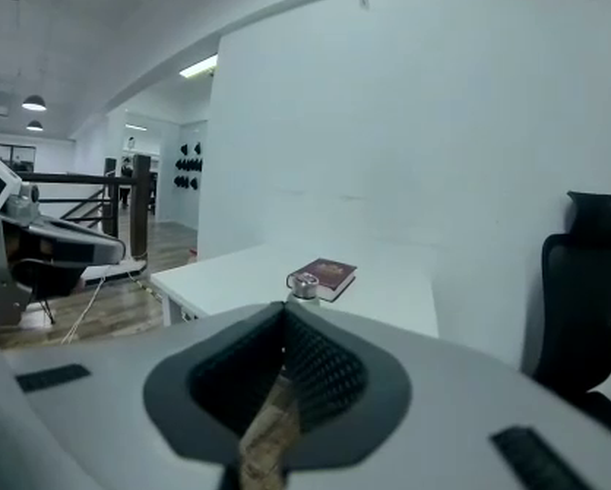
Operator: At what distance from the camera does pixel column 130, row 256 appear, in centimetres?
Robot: The camera is 218.0 centimetres from pixel column 130, row 256.
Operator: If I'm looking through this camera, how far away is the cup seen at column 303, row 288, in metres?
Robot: I'd say 0.447 metres.
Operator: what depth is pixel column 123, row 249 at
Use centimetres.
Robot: Approximately 20.3 centimetres.
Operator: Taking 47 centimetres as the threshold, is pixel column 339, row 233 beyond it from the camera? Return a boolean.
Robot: True
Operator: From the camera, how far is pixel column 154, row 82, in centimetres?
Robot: Its depth is about 177.0 centimetres.
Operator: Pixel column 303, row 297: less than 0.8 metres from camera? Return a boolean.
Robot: True
